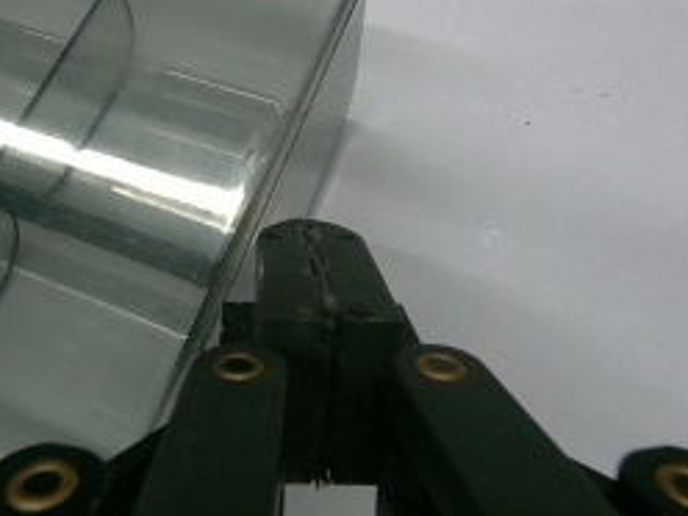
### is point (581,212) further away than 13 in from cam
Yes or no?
no

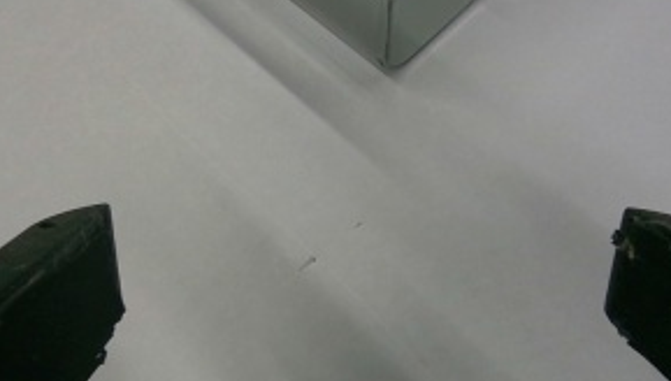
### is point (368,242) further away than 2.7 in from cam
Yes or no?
yes

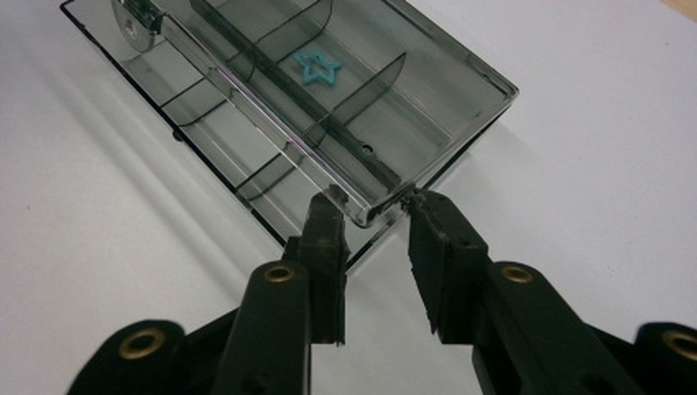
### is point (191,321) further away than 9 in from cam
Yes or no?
no

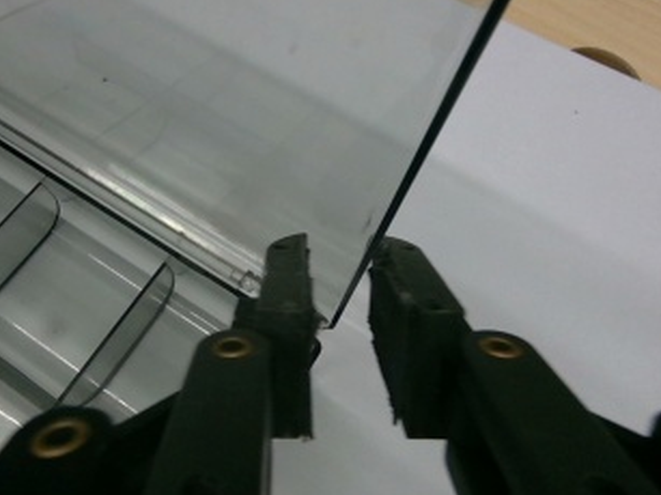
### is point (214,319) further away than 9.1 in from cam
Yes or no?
no

